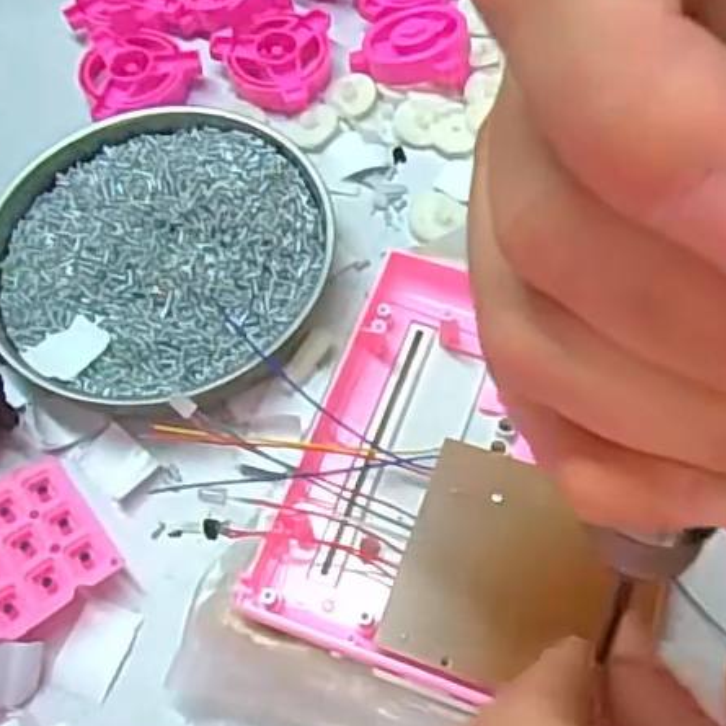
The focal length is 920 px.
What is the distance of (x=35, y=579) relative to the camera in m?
0.299

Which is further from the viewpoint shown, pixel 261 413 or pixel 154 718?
pixel 261 413

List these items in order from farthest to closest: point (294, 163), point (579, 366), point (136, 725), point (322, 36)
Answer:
point (322, 36) > point (294, 163) > point (136, 725) > point (579, 366)

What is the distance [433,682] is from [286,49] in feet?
0.935

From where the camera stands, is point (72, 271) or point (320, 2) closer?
point (72, 271)

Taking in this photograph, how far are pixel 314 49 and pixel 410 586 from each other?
0.263 metres

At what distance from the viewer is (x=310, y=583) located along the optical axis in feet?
0.909

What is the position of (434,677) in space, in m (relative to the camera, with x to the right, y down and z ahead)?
(0.020, 0.086, 0.254)

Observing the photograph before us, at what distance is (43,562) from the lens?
30.1 cm

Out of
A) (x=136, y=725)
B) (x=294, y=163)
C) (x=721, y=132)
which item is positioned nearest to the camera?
(x=721, y=132)

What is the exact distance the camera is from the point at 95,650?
11.91 inches

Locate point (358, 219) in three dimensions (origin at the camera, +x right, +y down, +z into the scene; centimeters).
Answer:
(-0.2, -6.0, 38.1)

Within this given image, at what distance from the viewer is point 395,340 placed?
312 mm

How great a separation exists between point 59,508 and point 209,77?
0.216m

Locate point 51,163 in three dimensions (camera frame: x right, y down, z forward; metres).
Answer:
(-0.130, -0.083, 0.379)

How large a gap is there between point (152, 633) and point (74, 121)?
23.5cm

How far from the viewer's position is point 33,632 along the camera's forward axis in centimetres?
29.1

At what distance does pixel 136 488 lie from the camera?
32.6cm

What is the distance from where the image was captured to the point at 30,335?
0.346 m

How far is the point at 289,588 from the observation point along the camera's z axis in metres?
0.276

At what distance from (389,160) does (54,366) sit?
16.3 centimetres

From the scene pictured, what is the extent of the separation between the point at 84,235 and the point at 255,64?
11.2cm

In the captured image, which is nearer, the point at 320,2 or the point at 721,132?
the point at 721,132
